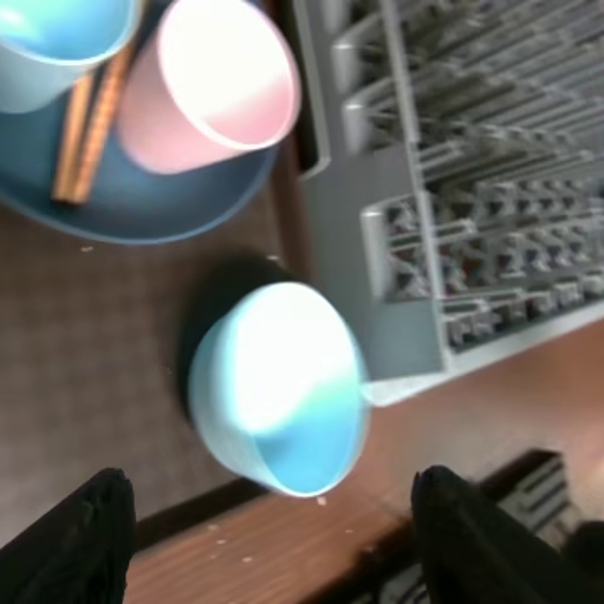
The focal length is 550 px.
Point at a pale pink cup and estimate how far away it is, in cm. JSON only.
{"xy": [210, 101], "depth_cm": 29.9}
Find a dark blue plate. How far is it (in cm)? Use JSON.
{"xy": [148, 208], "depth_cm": 30.5}
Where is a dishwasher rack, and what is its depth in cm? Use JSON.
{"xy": [494, 187], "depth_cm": 52.8}
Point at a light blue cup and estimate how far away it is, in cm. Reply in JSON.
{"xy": [27, 69], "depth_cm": 21.4}
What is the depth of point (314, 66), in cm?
36.2
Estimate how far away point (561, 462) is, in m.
0.566
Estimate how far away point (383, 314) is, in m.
0.349
